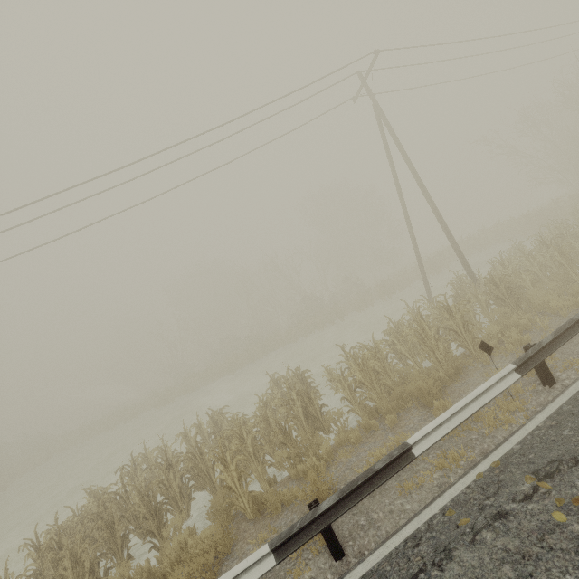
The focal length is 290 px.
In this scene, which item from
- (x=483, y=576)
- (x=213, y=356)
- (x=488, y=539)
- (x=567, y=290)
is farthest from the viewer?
(x=213, y=356)

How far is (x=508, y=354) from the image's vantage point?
24.4 feet

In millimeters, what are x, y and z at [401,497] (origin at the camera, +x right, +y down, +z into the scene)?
(1863, 3463, 4828)

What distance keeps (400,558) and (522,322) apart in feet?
23.9

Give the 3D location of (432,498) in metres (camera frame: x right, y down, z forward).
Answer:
(2.21, 3.23, 4.46)

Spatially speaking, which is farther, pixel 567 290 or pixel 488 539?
pixel 567 290

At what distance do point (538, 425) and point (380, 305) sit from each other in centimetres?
2263

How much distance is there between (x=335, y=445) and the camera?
7449 mm

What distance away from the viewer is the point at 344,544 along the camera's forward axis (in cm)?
450

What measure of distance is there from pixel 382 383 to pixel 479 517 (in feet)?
13.3

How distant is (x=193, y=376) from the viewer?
31734 millimetres

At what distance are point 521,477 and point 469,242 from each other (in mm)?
29644

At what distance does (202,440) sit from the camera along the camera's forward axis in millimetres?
11289

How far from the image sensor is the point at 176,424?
68.5 ft

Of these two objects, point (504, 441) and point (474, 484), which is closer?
point (474, 484)

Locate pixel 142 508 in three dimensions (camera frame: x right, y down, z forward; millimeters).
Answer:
(-3698, 5518, 7281)

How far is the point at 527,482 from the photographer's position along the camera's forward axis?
3.81 metres

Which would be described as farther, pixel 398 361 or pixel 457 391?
pixel 398 361

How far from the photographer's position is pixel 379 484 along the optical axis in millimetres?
4352

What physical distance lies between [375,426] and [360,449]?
71cm

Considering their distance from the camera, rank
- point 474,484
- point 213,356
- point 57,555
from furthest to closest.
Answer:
1. point 213,356
2. point 57,555
3. point 474,484
